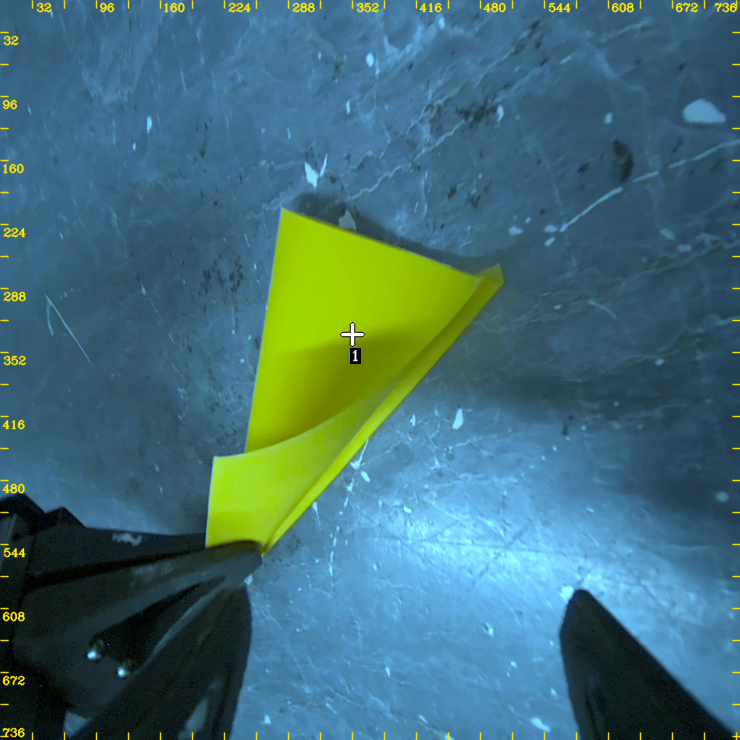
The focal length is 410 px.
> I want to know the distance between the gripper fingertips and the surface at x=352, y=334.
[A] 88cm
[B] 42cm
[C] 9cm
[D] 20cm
[C] 9cm
